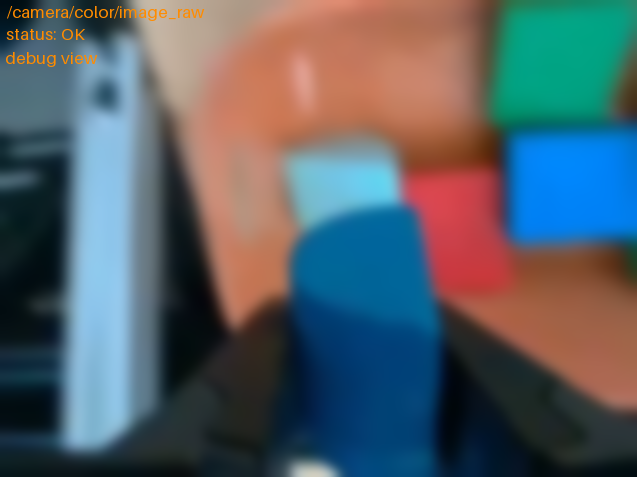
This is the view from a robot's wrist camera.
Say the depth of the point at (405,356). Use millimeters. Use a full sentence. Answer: Seen from the camera, the point at (405,356) lies at a depth of 83 mm.
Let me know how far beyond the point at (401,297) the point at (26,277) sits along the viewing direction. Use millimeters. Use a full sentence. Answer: In this image, the point at (26,277) is behind the point at (401,297) by roughly 169 mm.
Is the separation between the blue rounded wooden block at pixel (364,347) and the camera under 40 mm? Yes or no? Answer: no
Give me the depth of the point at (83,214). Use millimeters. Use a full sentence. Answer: Measured from the camera, the point at (83,214) is 192 mm away.
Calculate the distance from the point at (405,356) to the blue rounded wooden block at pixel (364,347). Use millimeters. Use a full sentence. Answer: The distance from the point at (405,356) to the blue rounded wooden block at pixel (364,347) is 5 mm.
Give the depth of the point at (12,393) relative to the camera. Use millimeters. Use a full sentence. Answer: The z-distance from the camera to the point at (12,393) is 272 mm.
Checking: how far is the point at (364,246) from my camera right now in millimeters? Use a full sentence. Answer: The camera's distance to the point at (364,246) comes out to 97 mm.
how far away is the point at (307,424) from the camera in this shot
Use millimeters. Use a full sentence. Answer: The camera's distance to the point at (307,424) comes out to 93 mm.
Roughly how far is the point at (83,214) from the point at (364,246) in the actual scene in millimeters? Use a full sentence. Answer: The vector from the point at (83,214) to the point at (364,246) has a length of 124 mm.
